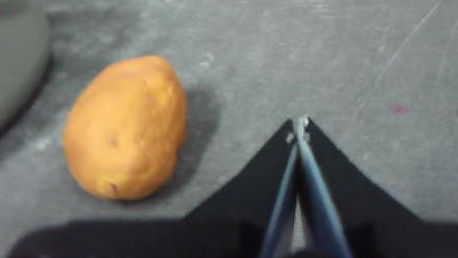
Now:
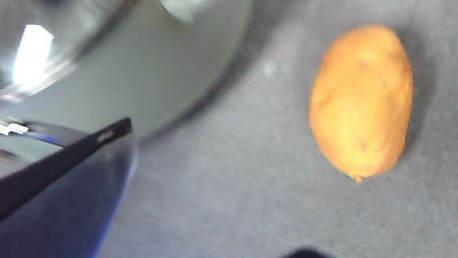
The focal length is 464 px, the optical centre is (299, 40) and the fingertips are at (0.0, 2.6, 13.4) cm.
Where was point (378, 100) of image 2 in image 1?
[135, 92]
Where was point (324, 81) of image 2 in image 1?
[84, 96]
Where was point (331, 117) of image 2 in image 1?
[81, 116]
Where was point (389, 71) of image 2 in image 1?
[152, 75]
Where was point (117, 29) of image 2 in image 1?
out of view
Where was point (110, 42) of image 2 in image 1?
out of view
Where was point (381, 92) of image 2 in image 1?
[139, 87]
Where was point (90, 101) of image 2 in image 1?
out of view
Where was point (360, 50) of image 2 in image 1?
[127, 65]
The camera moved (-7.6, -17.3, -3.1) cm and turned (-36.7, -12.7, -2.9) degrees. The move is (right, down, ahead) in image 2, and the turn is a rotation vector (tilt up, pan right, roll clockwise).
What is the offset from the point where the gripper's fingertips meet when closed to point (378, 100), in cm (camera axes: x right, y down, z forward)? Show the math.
In image 1: (135, 92)
Lens distortion: small
With the camera's turn undone = (135, 92) rotated by (36.7, 12.7, 2.9) degrees = (237, -233)
Parallax in y = -233 - 100 = -333 px
Pixels from centre = -233 - 40 = -273 px
Depth = (focal length * move down - pixels from centre * move ahead) / parallax = (464 * (-17.3) - (-273) * (-3.1)) / (-333) = (-8027.2 - 846.3) / (-333) = -8873.5 / (-333) = 26.6 cm
Right of the camera = (x - centre x) * depth / focal length = (378 - 299) * 26.6 / 464 = 4.5 cm
Down from the camera = (y - centre y) * depth / focal length = (100 - 40) * 26.6 / 464 = 3.4 cm
Offset = (right, down, depth) - fingertips = (4.5, 3.4, 26.6) - (0.0, 2.6, 13.4) = (4.5, 0.8, 13.2) cm
Between the fingers? no
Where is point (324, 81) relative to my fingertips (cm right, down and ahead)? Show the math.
In image 1: (84, 96)
Lens distortion: small
With the camera's turn undone = (84, 96) rotated by (36.7, 12.7, 2.9) degrees = (186, -229)
Parallax in y = -229 - 81 = -310 px
Pixels from centre = -229 - 40 = -269 px
Depth = (focal length * move down - pixels from centre * move ahead) / parallax = (464 * (-17.3) - (-269) * (-3.1)) / (-310) = (-8027.2 - 833.9) / (-310) = -8861.1 / (-310) = 28.6 cm
Right of the camera = (x - centre x) * depth / focal length = (324 - 299) * 28.6 / 464 = 1.5 cm
Down from the camera = (y - centre y) * depth / focal length = (81 - 40) * 28.6 / 464 = 2.5 cm
Offset = (right, down, depth) - fingertips = (1.5, 2.5, 28.6) - (0.0, 2.6, 13.4) = (1.5, -0.1, 15.2) cm
Between the fingers? no
